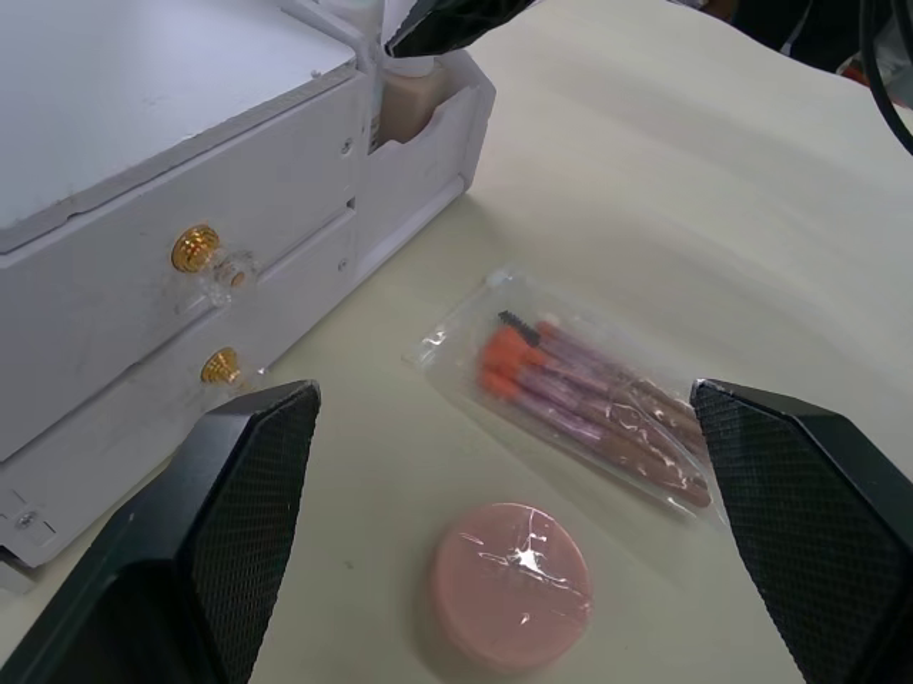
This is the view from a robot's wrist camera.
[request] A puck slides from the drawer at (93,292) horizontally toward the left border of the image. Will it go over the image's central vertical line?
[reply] no
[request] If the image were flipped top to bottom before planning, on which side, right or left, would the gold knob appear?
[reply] left
